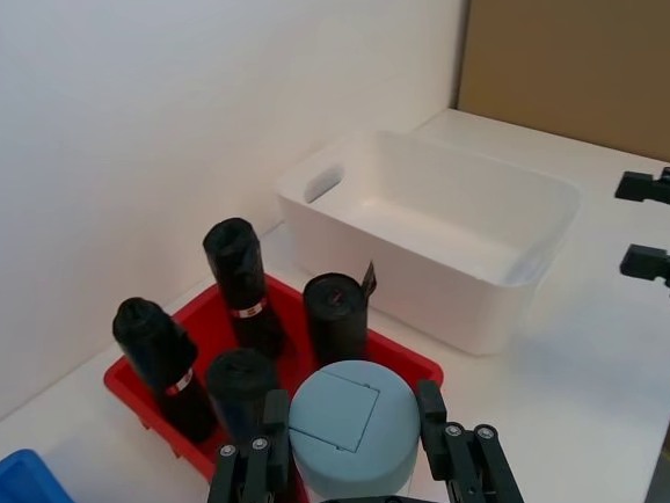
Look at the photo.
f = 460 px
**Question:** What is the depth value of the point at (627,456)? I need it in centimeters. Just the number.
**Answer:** 37.7

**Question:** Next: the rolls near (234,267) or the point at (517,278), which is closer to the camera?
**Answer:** rolls near (234,267)

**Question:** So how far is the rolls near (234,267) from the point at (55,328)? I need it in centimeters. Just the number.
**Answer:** 21.7

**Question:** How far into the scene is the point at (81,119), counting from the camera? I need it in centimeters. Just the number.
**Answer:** 38.7

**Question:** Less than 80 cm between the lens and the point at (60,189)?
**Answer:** Yes.

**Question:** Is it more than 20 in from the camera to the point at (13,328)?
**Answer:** No.

